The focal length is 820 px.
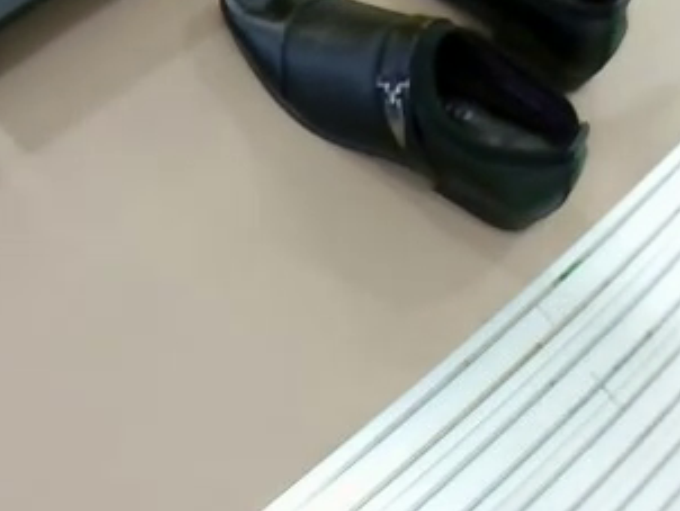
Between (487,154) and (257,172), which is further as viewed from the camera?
(257,172)

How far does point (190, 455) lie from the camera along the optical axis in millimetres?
481

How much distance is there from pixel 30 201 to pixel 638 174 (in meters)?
0.437

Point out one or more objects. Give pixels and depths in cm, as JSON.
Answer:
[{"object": "white slatted panel", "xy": [532, 451], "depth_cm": 65.7}]

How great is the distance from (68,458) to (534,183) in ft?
1.087

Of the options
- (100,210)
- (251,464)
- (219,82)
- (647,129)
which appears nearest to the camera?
(251,464)

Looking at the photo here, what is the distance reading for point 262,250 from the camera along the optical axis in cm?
52.9

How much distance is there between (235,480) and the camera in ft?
1.577

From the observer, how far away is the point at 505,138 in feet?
1.650

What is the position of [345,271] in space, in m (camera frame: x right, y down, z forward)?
(0.004, 0.010, 0.534)

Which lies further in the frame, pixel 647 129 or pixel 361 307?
pixel 647 129

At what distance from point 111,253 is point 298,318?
5.02 inches

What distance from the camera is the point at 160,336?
50.2 cm

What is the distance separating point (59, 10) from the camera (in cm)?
56.5

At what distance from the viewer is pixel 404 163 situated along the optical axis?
20.99 inches

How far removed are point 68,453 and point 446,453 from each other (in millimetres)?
310

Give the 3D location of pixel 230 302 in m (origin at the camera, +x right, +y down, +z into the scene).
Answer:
(-0.069, 0.030, 0.515)

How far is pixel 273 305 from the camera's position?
51.9cm
